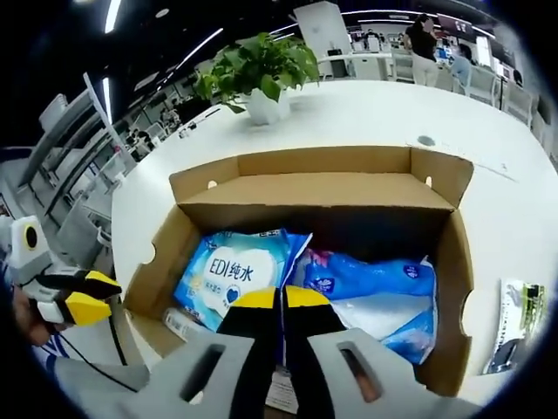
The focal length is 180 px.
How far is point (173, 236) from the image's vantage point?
19.9 cm

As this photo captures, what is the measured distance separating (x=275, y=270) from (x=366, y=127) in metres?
0.38

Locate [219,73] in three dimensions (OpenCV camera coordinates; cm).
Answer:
(-17.3, -37.8, 40.5)

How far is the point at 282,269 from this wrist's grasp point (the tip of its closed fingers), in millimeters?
14

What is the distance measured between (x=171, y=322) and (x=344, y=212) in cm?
22.3

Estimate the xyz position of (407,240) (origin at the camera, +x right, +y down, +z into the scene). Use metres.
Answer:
(0.104, 0.028, 0.121)

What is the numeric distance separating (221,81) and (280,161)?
32.5 centimetres

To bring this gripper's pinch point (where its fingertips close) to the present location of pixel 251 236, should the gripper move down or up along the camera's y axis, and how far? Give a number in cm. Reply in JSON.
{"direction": "up", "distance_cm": 2.5}

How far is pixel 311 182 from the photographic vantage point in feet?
0.70

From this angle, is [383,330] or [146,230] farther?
[146,230]

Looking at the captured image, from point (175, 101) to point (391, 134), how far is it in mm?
6444

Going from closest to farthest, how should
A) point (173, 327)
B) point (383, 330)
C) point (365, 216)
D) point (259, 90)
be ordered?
point (383, 330) < point (365, 216) < point (173, 327) < point (259, 90)

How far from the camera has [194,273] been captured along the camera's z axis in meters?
0.19

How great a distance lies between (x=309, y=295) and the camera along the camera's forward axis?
93mm

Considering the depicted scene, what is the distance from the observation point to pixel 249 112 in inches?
20.94

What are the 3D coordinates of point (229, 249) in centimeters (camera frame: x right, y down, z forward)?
(-5.1, 4.4, 17.8)

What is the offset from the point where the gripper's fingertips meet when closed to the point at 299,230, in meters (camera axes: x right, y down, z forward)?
(0.006, -0.034, 0.032)

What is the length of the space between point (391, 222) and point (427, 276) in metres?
0.05

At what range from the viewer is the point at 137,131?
4.00 meters

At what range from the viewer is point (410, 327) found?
0.08 meters

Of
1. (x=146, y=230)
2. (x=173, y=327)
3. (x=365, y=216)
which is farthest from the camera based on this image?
(x=146, y=230)

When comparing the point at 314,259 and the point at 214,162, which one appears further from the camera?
the point at 214,162

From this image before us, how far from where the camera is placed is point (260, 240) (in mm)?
166

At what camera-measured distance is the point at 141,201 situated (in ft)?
1.71

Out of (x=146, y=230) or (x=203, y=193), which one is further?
(x=146, y=230)

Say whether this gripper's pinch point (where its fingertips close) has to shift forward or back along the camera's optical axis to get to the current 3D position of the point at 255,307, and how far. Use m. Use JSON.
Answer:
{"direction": "back", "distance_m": 0.047}

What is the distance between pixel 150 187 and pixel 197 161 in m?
0.24
